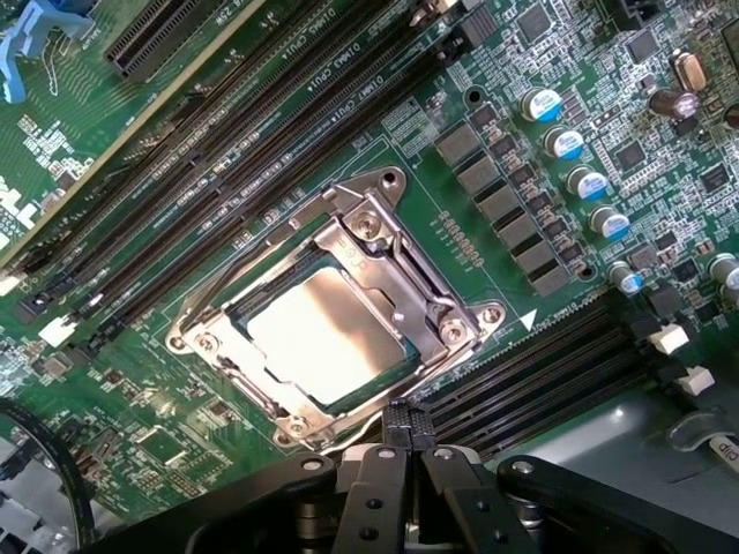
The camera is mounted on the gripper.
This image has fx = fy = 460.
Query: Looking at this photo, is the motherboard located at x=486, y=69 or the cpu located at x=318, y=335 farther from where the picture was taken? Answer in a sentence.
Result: Out of the motherboard located at x=486, y=69 and the cpu located at x=318, y=335, the one further from the camera is the cpu.
